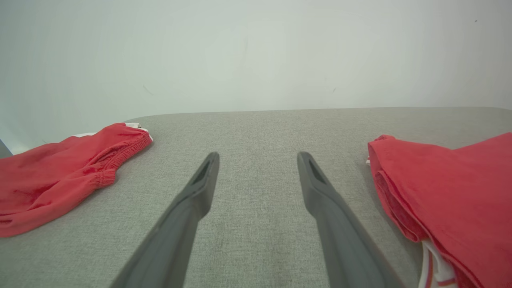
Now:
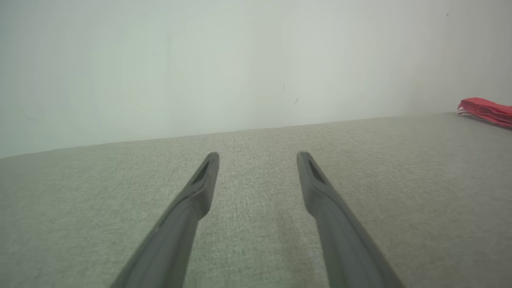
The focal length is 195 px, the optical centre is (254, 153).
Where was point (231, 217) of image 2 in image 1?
[296, 145]
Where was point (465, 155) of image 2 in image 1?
[444, 132]
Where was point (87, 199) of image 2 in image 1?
[222, 135]
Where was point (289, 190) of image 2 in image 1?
[325, 138]
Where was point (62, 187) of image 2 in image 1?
[205, 130]
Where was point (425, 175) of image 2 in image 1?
[407, 139]
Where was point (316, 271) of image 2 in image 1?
[334, 163]
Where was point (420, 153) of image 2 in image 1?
[412, 128]
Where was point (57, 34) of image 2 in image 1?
[175, 38]
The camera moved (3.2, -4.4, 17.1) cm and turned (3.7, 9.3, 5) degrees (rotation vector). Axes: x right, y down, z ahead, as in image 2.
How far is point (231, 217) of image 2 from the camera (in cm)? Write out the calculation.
Same point in image 1: (296, 145)
Lens distortion: small
Corrected for the turn = (296, 145) rotated by (-3.7, -9.3, -5) degrees = (263, 155)
Disparity in y = 155 − 217 = -62 px
Pixels from centre = 155 − 153 = 2 px
Depth = (focal length × move down − pixels from centre × move ahead) / disparity = (195 × (-4.4) − 2 × 17.1) / (-62) = (-858 − 34.2) / (-62) = -892.2 / (-62) = 14.4 cm
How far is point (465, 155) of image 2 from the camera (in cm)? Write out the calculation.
Same point in image 1: (444, 132)
Lens distortion: too large to triangulate
Depth by eye ≈ 21.2 cm
